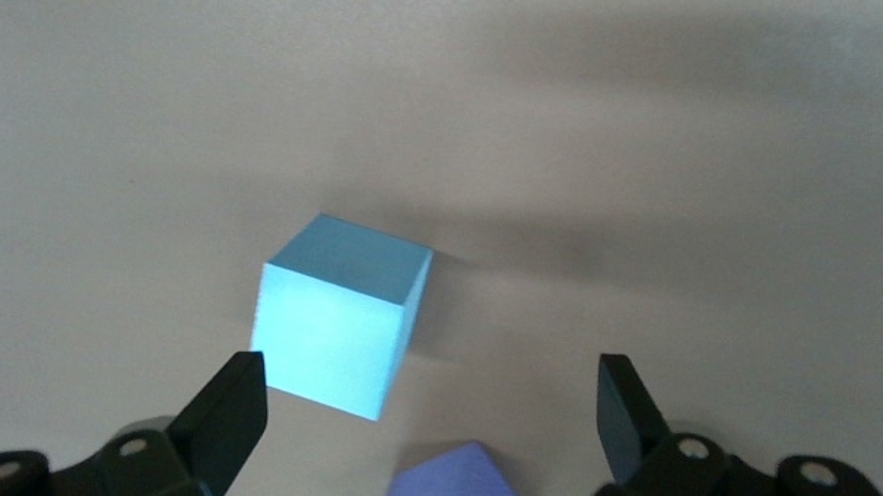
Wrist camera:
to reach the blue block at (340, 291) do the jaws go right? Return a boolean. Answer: false
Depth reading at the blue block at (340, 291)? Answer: It's about 8.9 inches away.
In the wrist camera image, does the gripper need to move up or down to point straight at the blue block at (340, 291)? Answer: In the picture, up.
